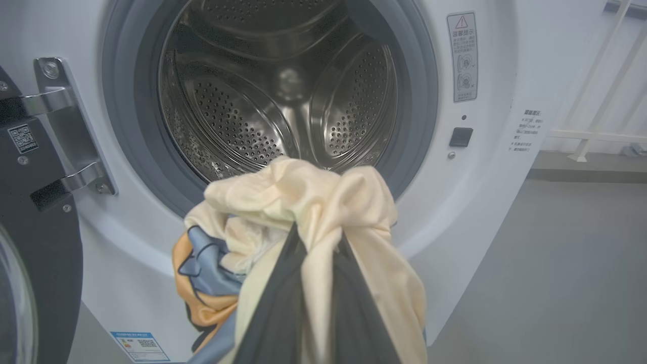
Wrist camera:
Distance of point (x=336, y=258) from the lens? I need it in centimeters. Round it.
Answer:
8 centimeters
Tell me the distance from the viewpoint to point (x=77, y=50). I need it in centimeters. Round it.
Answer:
20 centimeters
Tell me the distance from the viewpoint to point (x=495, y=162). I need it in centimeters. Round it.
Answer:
27 centimeters
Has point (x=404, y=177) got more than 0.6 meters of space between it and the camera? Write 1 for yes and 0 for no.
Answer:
0
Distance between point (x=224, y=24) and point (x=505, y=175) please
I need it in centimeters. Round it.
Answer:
52 centimeters
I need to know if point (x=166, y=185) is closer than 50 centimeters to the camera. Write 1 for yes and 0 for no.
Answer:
1
